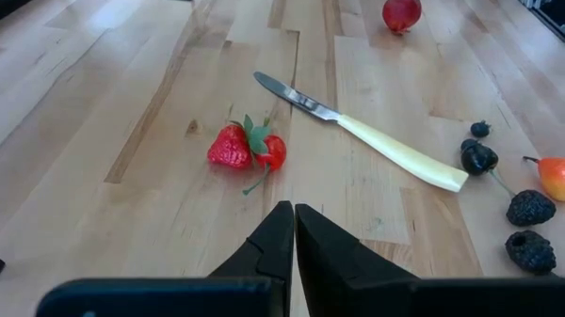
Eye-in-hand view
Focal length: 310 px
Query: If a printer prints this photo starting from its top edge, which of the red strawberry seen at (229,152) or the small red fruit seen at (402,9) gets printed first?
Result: the small red fruit
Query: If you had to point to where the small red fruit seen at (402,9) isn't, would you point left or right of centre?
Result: left
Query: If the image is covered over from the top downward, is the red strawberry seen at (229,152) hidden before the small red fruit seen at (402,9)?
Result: no
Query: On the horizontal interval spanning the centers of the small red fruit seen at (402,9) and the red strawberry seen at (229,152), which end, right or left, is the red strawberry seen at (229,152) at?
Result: left
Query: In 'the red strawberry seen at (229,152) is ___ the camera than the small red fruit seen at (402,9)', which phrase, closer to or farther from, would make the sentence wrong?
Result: farther from
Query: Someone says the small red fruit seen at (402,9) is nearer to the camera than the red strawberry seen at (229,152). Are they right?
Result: no
